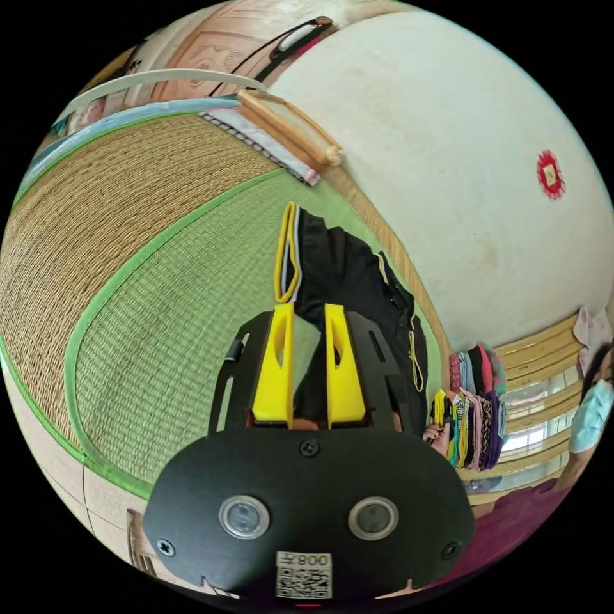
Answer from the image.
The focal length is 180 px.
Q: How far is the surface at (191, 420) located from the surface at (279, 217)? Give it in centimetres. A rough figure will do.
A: around 46 cm
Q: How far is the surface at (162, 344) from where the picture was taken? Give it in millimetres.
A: around 191 mm
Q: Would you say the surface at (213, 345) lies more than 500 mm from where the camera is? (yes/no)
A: no
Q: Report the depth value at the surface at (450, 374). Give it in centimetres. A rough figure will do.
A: around 154 cm
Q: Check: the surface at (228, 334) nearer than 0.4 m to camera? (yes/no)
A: yes
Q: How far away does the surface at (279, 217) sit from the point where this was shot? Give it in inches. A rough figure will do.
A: around 17 in
